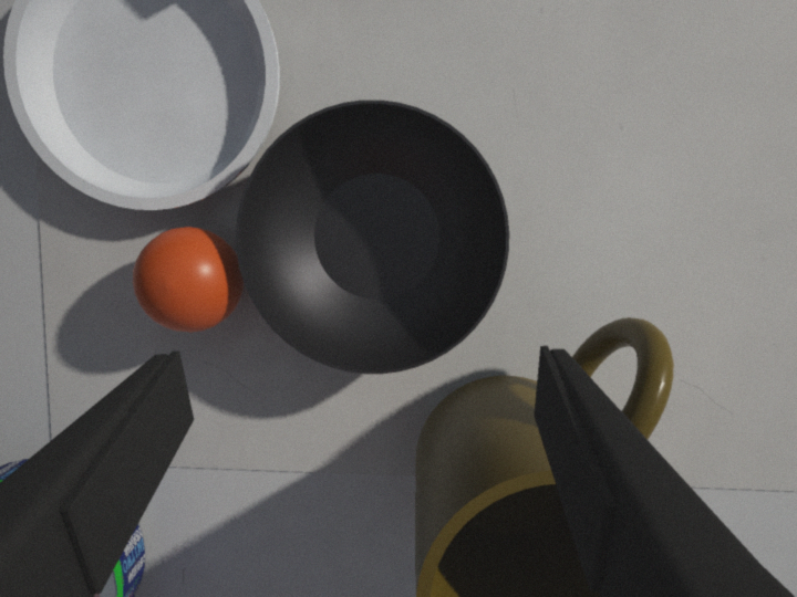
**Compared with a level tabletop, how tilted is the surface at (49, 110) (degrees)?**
roughly 51°

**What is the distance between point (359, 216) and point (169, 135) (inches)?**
roughly 3 inches

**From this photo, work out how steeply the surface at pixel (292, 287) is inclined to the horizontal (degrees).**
roughly 47°

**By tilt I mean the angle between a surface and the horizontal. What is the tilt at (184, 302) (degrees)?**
roughly 22°

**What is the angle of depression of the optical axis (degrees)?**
roughly 81°

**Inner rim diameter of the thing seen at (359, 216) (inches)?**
roughly 4 inches

